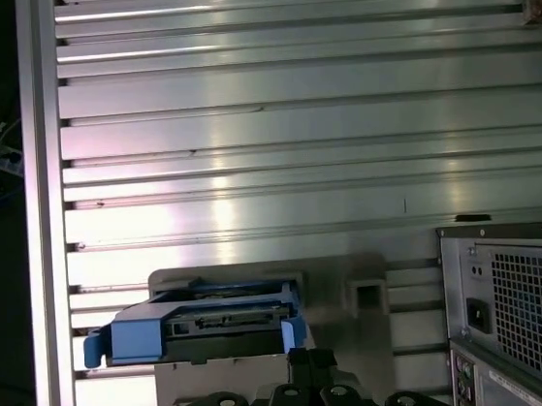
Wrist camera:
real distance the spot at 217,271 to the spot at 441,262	0.21 m.
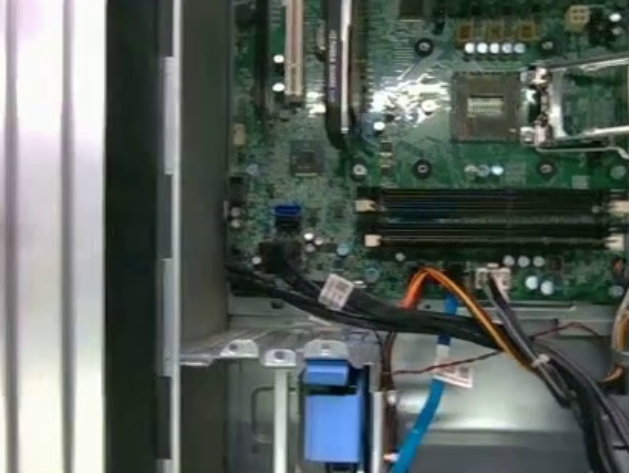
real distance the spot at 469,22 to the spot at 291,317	0.21 m.
